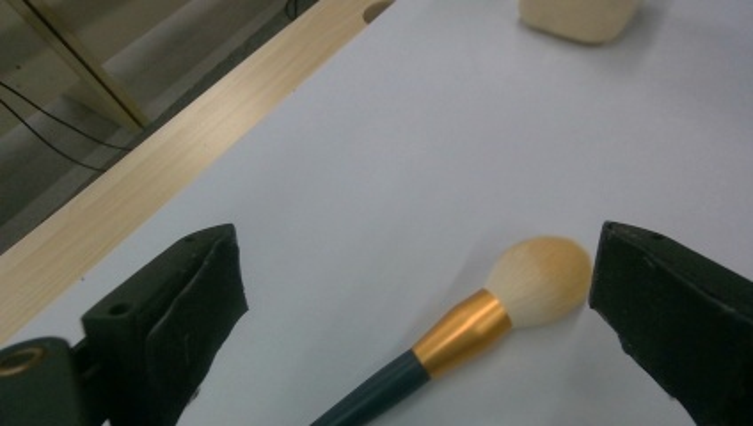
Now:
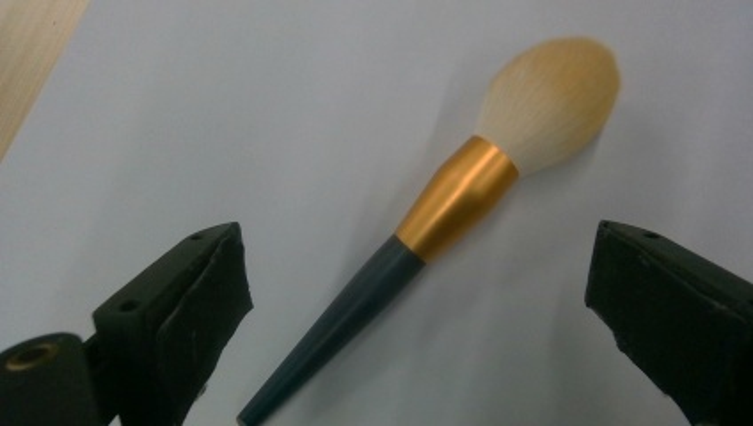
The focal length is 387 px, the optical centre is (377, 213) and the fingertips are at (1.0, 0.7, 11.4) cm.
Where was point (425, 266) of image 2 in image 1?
[430, 381]
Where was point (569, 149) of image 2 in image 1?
[551, 313]
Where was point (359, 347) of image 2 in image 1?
out of view
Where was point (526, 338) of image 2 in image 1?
out of view
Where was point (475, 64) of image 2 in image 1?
[492, 239]
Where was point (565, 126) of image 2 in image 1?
[548, 296]
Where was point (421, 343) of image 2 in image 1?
out of view
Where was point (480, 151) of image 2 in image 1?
[486, 300]
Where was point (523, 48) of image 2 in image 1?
[525, 237]
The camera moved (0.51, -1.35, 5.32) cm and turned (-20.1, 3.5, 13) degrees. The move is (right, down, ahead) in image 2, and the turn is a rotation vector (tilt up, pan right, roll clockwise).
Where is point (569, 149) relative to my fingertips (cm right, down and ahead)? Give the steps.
Match in image 1: (551, 313)
Lens distortion: small
Without the rotation = (551, 313) rotated by (20.1, -3.5, -13) degrees = (524, 138)
Parallax in x = 524 - 569 = -45 px
Pixels from centre = 524 - 377 = 147 px
Depth = (focal length * move right - pixels from centre * move ahead) / parallax = (387 * 0.51 - 147 * 5.32) / (-45) = (197.37 - 782.04) / (-45) = -584.67 / (-45) = 13.0 cm
Right of the camera = (x - centre x) * depth / focal length = (569 - 377) * 13.0 / 387 = 6.4 cm
Down from the camera = (y - centre y) * depth / focal length = (149 - 213) * 13.0 / 387 = -2.1 cm
Offset = (right, down, depth) - fingertips = (6.4, -2.1, 13.0) - (1.0, 0.7, 11.4) = (5.4, -2.8, 1.6) cm
Would closing now pinch that exact spot? no
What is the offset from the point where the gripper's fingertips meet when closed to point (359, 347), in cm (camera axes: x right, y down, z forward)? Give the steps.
Match in image 1: out of view, so can't triangulate
Depth by eye ~ 15.2 cm
Right of the camera = (x - centre x) * depth / focal length = (359 - 377) * 15.2 / 387 = -0.7 cm
Down from the camera = (y - centre y) * depth / focal length = (347 - 213) * 15.2 / 387 = 5.3 cm
Offset = (right, down, depth) - fingertips = (-0.7, 5.3, 15.2) - (1.0, 0.7, 11.4) = (-1.7, 4.6, 3.8) cm
Would closing now pinch that exact spot? no
